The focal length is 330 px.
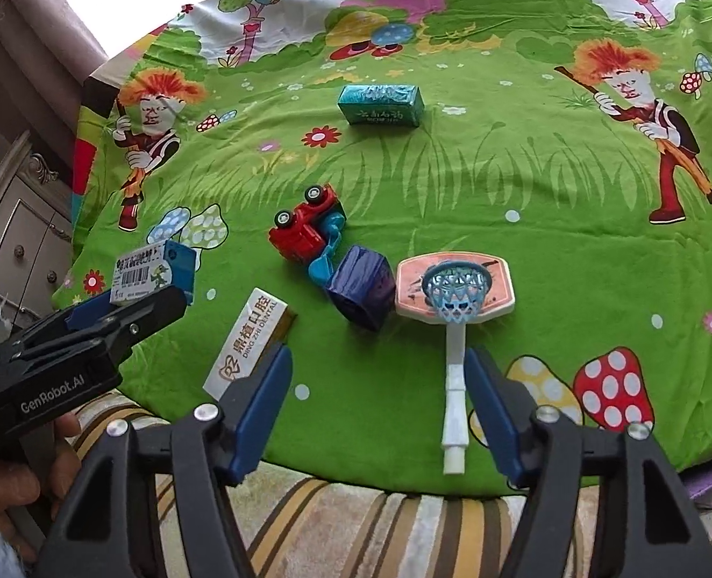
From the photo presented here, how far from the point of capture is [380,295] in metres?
0.168

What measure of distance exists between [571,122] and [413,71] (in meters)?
0.181

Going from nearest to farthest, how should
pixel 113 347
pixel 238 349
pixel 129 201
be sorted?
pixel 113 347
pixel 238 349
pixel 129 201

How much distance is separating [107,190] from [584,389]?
1.741 feet

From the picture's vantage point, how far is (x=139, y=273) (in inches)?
6.60

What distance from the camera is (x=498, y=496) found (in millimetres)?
141

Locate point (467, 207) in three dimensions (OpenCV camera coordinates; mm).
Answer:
(76, -55, 213)

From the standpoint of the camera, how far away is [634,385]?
0.442 ft

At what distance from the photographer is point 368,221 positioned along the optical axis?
23.1 centimetres

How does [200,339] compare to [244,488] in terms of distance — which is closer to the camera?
[244,488]

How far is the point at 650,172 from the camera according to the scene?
0.176 m

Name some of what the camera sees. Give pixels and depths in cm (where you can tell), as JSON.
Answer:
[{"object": "cloth", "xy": [562, 185], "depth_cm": 19.6}, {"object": "striped towel", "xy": [353, 534], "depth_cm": 11.9}, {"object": "teal wrapped box", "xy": [381, 104], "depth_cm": 24.4}, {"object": "red toy car", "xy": [304, 228], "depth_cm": 20.8}, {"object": "dark blue block", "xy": [363, 287], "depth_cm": 15.8}, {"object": "toy basketball hoop", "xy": [455, 287]}]

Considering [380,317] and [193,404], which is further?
[193,404]

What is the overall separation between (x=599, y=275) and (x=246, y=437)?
20.6 cm

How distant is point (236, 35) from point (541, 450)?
58.0cm

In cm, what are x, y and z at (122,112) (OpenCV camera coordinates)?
(-32.3, -22.8, 31.7)

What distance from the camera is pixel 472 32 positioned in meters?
0.293

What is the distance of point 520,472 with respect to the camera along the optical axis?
63 mm
